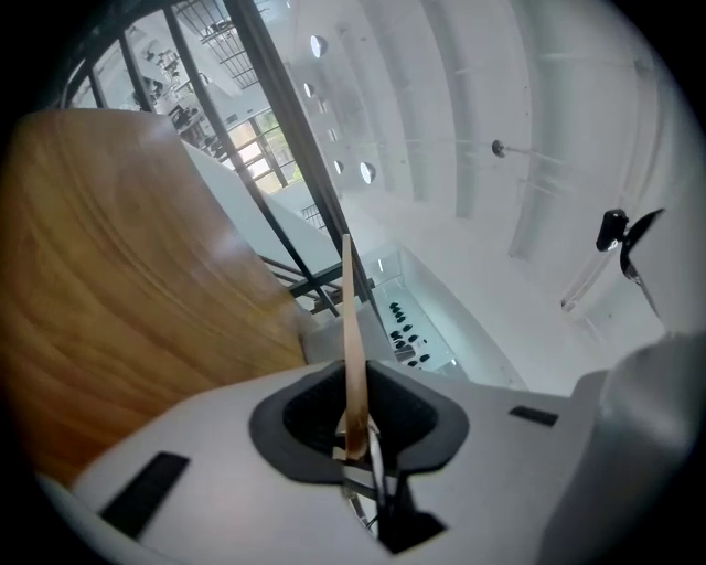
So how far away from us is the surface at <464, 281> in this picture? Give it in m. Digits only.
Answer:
2.30
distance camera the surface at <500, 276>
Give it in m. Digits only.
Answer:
2.09
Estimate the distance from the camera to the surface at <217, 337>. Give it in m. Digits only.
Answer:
0.21
